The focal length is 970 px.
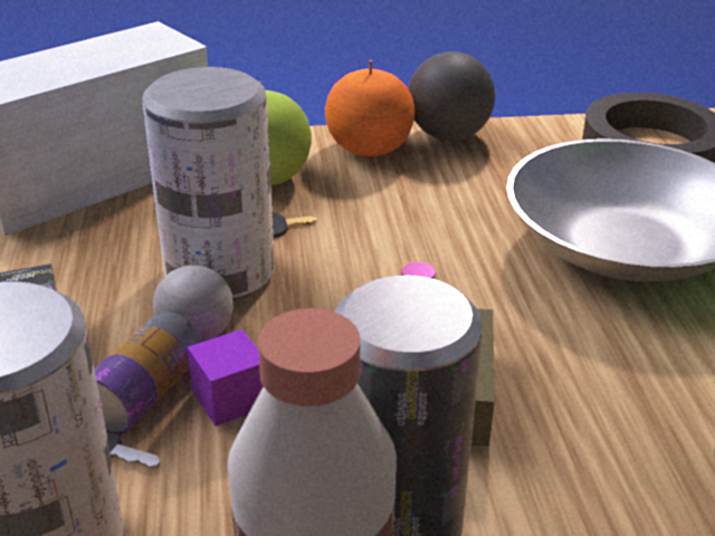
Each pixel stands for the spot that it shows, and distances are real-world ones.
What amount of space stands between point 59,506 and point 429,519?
0.14 metres

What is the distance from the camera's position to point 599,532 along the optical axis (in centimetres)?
43.1

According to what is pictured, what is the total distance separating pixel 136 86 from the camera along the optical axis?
2.126 ft

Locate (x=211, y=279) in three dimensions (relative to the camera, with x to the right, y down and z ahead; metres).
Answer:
(-0.078, 0.006, 0.524)

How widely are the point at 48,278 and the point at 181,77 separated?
0.432ft

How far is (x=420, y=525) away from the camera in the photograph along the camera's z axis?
0.37 m

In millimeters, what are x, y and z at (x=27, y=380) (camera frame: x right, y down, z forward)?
(-112, 38, 335)

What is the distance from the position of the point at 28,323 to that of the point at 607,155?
1.448 ft

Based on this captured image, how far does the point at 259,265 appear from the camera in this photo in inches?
22.42

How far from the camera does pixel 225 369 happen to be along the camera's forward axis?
477 mm

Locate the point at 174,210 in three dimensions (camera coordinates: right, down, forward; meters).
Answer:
(-0.100, -0.032, 0.539)

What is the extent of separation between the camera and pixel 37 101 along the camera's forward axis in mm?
606

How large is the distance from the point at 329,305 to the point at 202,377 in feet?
0.37

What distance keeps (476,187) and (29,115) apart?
0.985 feet

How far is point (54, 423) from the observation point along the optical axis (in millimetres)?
350

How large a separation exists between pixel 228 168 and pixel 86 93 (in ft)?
0.52

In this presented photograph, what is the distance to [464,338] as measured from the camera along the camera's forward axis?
0.33 metres

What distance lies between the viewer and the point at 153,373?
48.1 centimetres
